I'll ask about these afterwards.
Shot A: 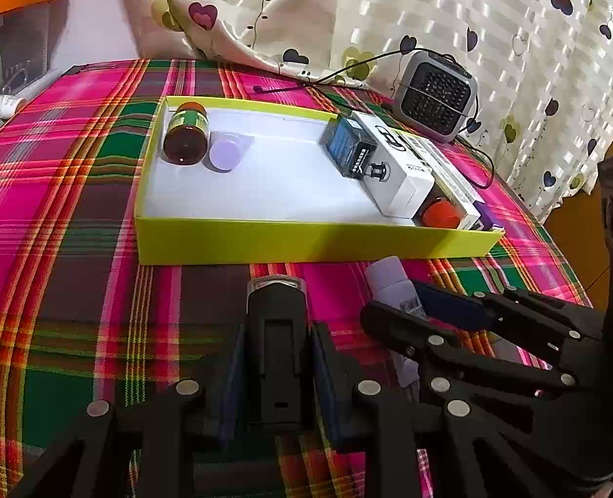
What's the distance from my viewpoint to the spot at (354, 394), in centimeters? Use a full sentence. The estimated depth of the spot at (354, 394) from the camera is 7.7 cm.
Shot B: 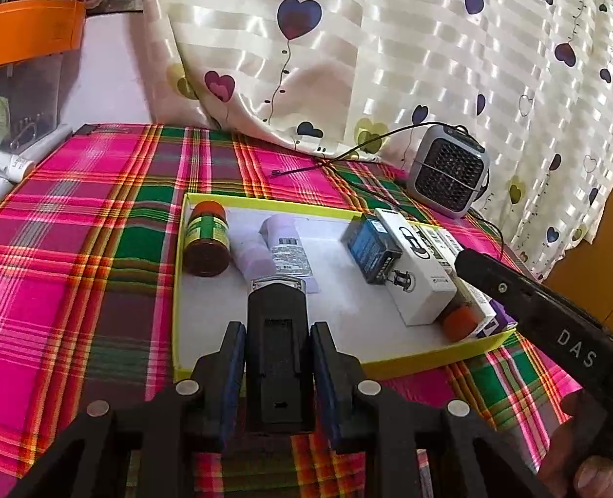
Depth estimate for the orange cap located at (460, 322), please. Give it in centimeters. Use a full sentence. From where the picture was taken, the orange cap located at (460, 322) is about 21.2 cm away.
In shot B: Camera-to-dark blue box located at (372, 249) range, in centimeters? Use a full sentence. The camera is separated from the dark blue box located at (372, 249) by 24.5 cm.
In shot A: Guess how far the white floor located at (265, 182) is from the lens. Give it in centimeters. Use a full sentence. Relative to the camera, the white floor located at (265, 182) sits at a depth of 20.9 cm.
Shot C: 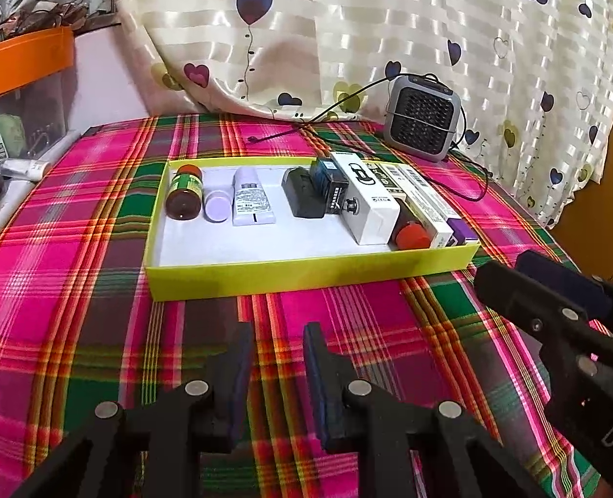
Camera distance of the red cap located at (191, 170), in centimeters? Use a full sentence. The red cap located at (191, 170) has a depth from the camera of 26.2 cm.
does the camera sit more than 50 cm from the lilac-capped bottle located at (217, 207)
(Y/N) N.
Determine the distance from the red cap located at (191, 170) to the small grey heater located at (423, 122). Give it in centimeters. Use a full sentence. The distance separating the red cap located at (191, 170) and the small grey heater located at (423, 122) is roughly 36.8 cm.
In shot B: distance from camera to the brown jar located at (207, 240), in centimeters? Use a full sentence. The scene depth at the brown jar located at (207, 240) is 18.3 cm.
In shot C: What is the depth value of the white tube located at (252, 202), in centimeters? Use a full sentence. The depth of the white tube located at (252, 202) is 26.6 cm.
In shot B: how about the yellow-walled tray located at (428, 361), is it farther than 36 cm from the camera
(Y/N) N.
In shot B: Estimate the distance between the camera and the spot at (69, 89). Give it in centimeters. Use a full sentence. The range from the camera to the spot at (69, 89) is 32.7 cm.
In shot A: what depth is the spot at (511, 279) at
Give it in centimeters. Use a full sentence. The distance from the camera to the spot at (511, 279) is 24.0 cm.
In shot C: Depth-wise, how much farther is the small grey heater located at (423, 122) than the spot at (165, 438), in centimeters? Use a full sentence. Along the optical axis, the small grey heater located at (423, 122) is offset behind the spot at (165, 438) by 37.6 cm.
